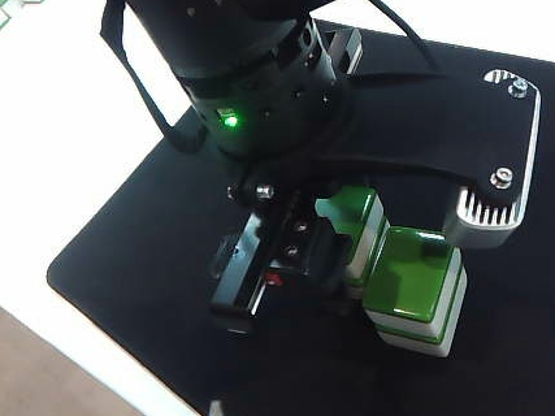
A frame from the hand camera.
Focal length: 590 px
1. Tell me the distance from the viewpoint to point [358, 203]. Answer in a sentence.
I'd estimate 0.291 m.
2. distance point [527, 91] and point [472, 286]
Tell me briefly.
Around 0.115 m.
3. Work out which of point [536, 403] and point [527, 91] is closer to the camera. Tell me briefly.
Closer: point [527, 91]
4. Give me the range from the camera to point [472, 286]. Tell me briefly.
Depth: 0.299 m.
5. Point [406, 286] is less than 0.15 m from camera, true?
no
6. Distance from camera: which is greater, point [154, 78] or point [371, 89]? Tell me briefly.
Point [154, 78].
